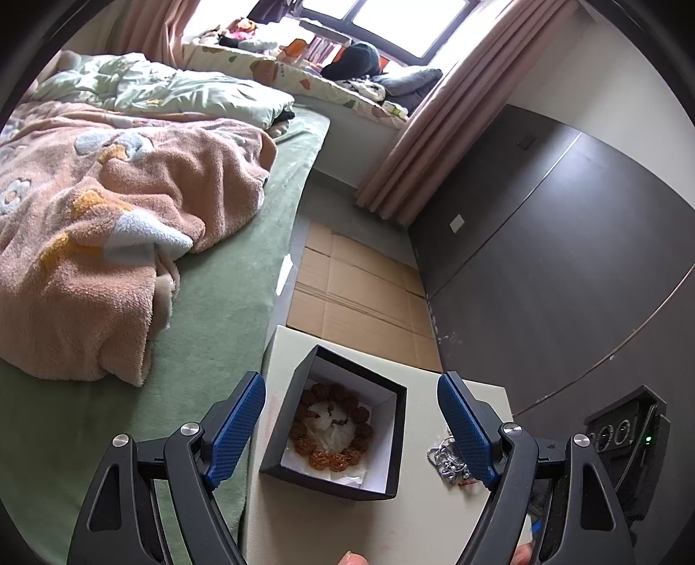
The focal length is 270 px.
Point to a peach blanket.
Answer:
[108, 225]

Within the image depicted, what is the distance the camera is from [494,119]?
3.910ft

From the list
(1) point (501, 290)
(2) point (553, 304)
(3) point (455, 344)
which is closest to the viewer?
(2) point (553, 304)

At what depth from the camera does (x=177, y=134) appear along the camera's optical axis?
0.920 feet

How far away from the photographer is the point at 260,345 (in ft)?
0.902

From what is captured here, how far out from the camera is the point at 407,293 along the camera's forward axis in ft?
4.348

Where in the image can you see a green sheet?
(216, 330)

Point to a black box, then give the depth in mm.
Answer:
(304,467), 201 mm

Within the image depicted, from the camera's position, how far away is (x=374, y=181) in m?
1.446

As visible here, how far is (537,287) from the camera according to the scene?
774 mm

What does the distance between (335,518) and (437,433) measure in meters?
0.179

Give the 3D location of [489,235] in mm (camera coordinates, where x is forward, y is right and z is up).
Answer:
(1074, 636, 304)

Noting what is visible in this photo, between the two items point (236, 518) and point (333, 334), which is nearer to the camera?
point (236, 518)

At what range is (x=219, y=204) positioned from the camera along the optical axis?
30.9 cm

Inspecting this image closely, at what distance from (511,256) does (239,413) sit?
1.114m

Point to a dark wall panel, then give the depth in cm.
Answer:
[564,243], 69.8 cm

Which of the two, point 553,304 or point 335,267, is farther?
point 335,267

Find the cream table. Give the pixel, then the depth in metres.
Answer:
(417, 521), 0.215 metres

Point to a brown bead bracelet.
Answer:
(332, 460)

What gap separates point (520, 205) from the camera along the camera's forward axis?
93.2 cm

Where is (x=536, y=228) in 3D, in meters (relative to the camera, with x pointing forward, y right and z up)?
(0.834, 0.731, 0.289)

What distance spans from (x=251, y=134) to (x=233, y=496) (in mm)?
585

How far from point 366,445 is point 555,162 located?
4.084ft
